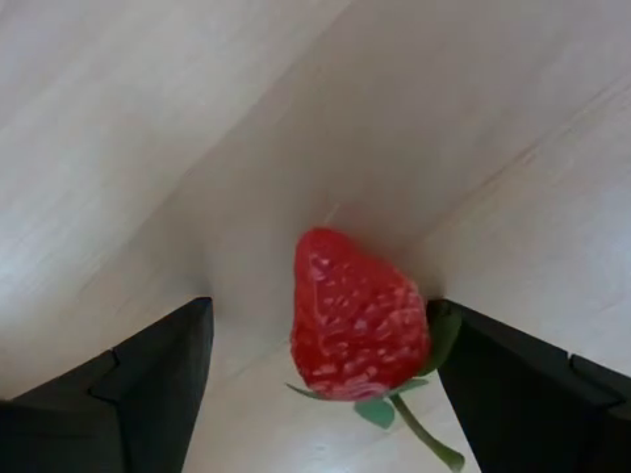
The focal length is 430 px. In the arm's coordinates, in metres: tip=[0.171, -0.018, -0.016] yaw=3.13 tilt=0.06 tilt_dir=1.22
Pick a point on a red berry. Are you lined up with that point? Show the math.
Red berry: at (360, 333)
Going straight down, the gripper lands at: (310, 314)
Error right in the picture ~ 0.008 m
Error up in the picture ~ 0.010 m, after correcting for the viewing angle (in raw pixels, the point is below the landing spot)
Picture right, in the arm's axes = (cos(yaw), sin(yaw)) = (cos(3.13), sin(3.13)) = (-1.000, 0.012)
Picture up, in the arm's axes = (-sin(yaw), cos(yaw)) = (-0.012, -1.000)
Move = error right * picture right + error up * picture up = 0.008 * (-1.000, 0.012) + 0.010 * (-0.012, -1.000) = (-0.008, -0.010) m
Goal = tip + move = (0.171, -0.018) + (-0.008, -0.010) = (0.163, -0.028) m
Distance to move = sqrt((-0.008)**2 + (-0.010)**2) = 0.013 m
Lined up (within 0.02 m)? 0.013 < 0.02, so yes
